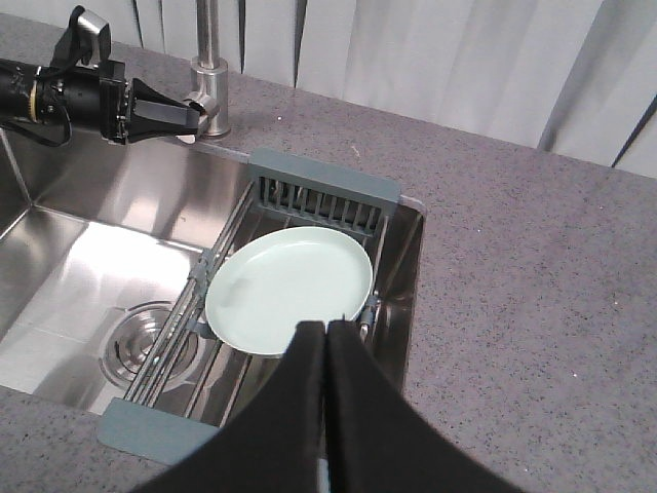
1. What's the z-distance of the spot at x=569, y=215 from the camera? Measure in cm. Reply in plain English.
The estimated depth of the spot at x=569, y=215 from the camera is 63.4 cm.
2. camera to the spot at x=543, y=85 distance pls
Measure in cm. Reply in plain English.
The estimated depth of the spot at x=543, y=85 from the camera is 66.1 cm.
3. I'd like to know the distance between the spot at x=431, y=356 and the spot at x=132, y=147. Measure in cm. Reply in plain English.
The vector from the spot at x=431, y=356 to the spot at x=132, y=147 has a length of 45.9 cm.
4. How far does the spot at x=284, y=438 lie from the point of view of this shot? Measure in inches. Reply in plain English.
The range from the camera to the spot at x=284, y=438 is 2.8 in.
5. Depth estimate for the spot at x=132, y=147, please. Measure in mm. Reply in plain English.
The spot at x=132, y=147 lies at roughly 666 mm from the camera.
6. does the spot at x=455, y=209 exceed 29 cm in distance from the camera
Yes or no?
Yes
